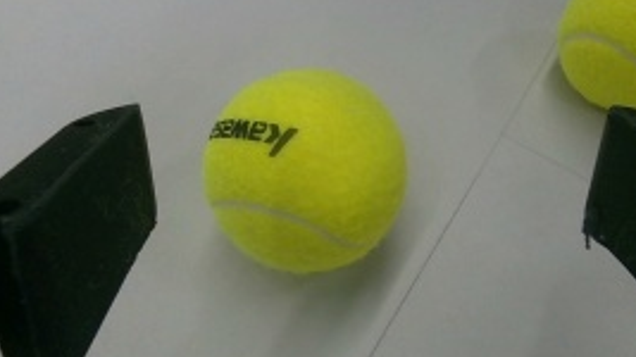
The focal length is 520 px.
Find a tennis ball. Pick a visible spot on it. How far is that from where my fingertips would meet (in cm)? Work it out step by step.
Where the fingertips would meet: pixel (360, 153), depth ≈ 10.8 cm
Tennis ball: pixel (306, 148), depth ≈ 14.2 cm
Ahead = object depth − fingertip depth = 14.2 − 10.8 = 3.4 cm
Right of the fingertips ≈ -1.3 cm
Down from the fingertips ≈ -0.3 cm
Straight-line distance = √(ahead² + right² + down²) = √(3.4² + (-1.3)² + (-0.3)²) = 3.7 cm
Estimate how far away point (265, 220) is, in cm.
14.6
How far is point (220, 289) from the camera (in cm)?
18.4
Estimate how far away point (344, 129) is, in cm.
14.6
